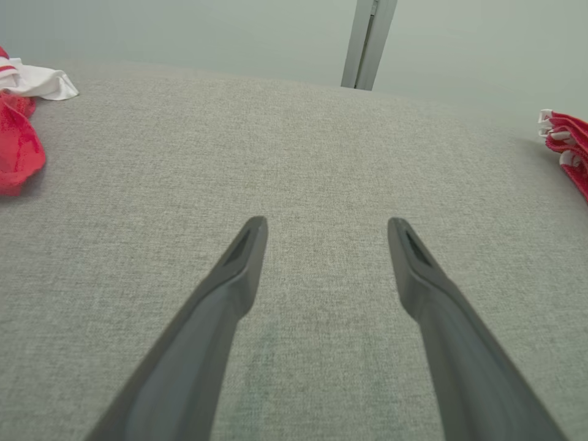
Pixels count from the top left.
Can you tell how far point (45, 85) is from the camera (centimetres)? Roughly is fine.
26 cm

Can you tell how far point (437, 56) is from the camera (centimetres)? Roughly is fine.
62 cm

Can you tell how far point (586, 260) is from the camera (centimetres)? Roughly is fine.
19 cm

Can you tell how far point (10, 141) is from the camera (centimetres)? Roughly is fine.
21 cm

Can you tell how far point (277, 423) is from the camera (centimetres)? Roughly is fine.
12 cm

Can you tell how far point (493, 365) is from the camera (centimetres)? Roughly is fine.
6 cm

